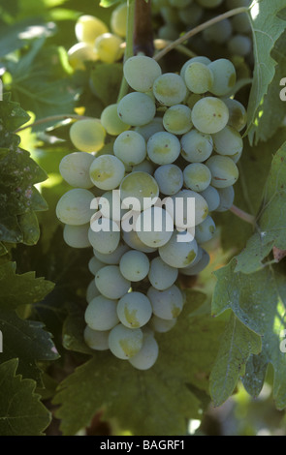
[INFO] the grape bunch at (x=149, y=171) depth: 0.411 metres
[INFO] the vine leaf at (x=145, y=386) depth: 0.488 metres
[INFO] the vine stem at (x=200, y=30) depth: 0.452 metres
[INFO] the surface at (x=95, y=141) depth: 0.444 metres
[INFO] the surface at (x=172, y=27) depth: 0.516 metres
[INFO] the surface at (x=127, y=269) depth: 0.409 metres
